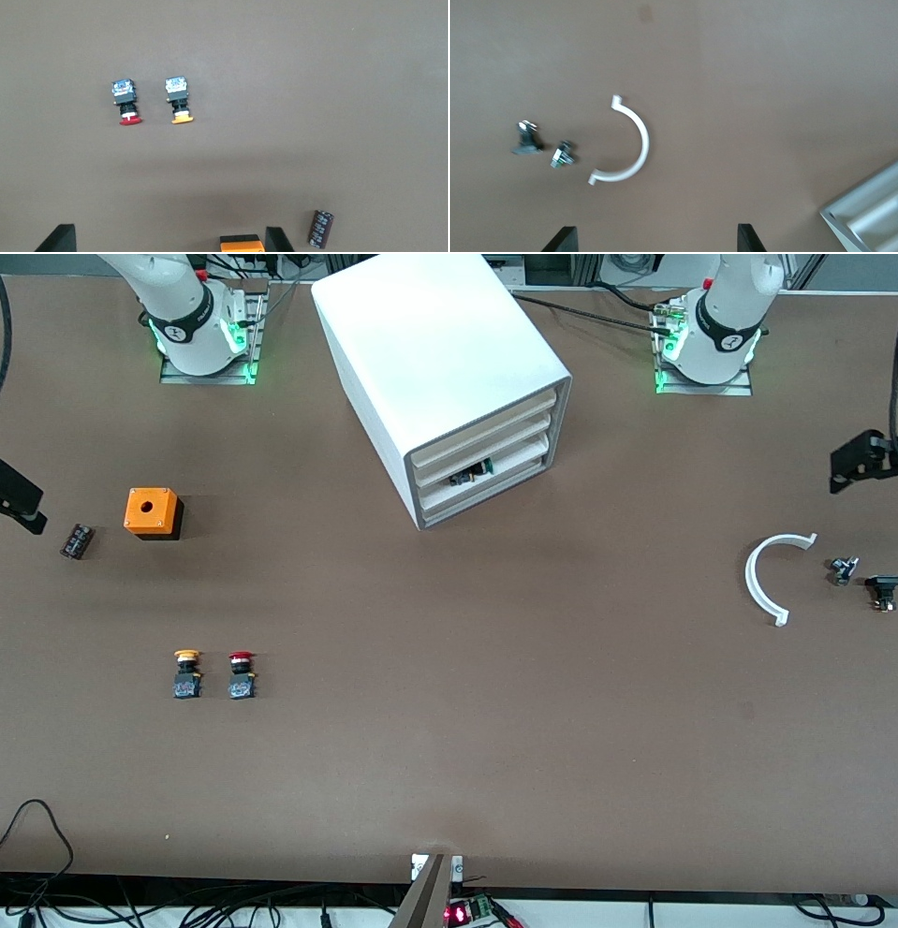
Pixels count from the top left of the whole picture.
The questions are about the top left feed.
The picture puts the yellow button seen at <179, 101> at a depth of 566 millimeters.
